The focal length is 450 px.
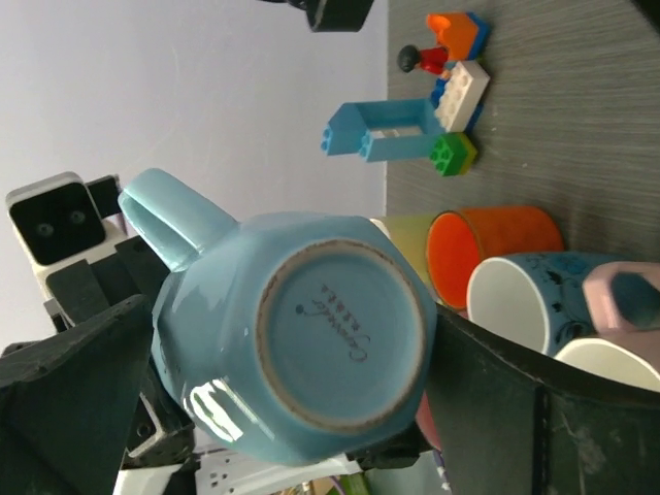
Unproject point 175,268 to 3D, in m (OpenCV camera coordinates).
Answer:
(-0.050, 0.007, 0.141)

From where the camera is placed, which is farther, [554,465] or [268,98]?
[268,98]

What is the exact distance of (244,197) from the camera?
0.73 m

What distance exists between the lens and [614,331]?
241 millimetres

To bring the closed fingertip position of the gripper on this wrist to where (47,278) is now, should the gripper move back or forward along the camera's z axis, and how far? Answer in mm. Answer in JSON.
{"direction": "forward", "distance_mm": 63}

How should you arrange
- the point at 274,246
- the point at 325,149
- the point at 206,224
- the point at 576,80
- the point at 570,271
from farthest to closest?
the point at 325,149, the point at 576,80, the point at 570,271, the point at 206,224, the point at 274,246

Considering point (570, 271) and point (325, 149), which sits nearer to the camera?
point (570, 271)

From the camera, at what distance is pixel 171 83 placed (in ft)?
2.09

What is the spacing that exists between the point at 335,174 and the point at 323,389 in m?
0.68

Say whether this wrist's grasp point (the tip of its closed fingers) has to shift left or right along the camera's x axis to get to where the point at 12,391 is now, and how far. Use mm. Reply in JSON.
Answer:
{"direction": "left", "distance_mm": 36}

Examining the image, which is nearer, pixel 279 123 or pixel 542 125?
pixel 542 125

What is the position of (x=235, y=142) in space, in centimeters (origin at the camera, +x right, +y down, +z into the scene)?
(-15.0, -16.5, 69.4)

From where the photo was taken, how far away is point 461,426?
111 millimetres

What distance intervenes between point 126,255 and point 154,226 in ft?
0.32

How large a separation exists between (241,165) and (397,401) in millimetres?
646

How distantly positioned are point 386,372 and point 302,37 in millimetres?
675

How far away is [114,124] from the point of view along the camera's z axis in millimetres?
628

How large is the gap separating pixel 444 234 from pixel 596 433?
36.6 centimetres

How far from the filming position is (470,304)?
35.4 centimetres

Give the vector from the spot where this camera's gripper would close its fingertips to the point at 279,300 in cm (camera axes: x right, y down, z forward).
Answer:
(0.5, -0.8, -4.7)

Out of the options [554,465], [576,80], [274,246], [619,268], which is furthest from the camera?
[576,80]

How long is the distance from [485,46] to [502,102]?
0.202 ft

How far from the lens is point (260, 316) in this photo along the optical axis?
0.323ft

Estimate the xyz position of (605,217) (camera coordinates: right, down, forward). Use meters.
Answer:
(0.207, -0.023, 0.354)

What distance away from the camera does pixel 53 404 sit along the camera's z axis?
81 mm

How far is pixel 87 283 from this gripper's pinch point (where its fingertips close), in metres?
0.12

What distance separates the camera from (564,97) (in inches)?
14.75
